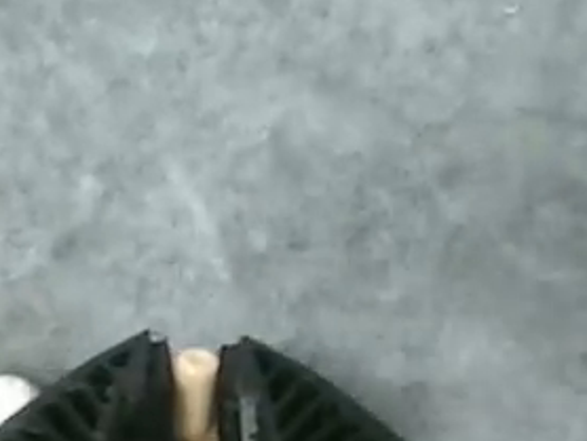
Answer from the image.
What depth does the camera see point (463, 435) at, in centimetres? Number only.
14.7

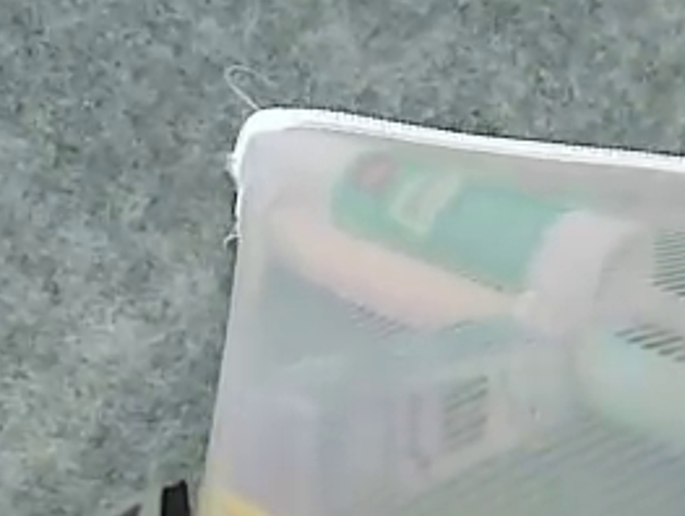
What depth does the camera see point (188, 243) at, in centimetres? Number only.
25.2

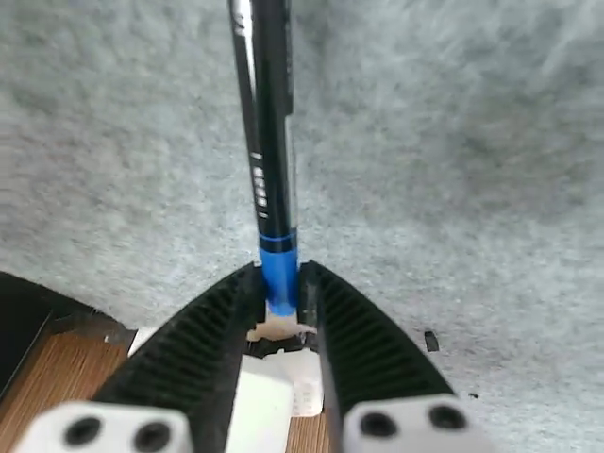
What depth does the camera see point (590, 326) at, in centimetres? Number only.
15.7

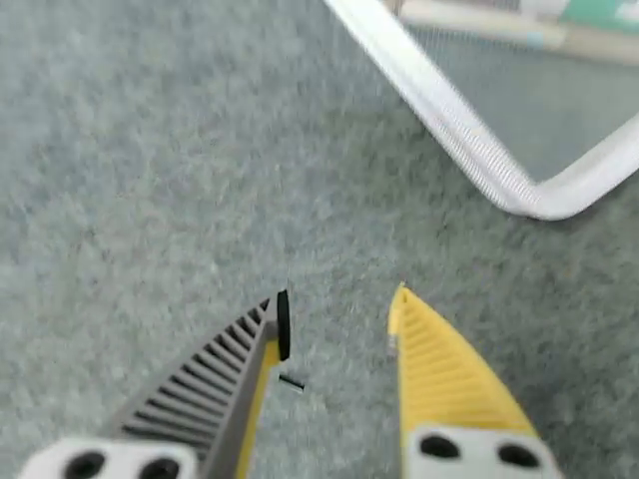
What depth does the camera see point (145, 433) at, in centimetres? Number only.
7.9

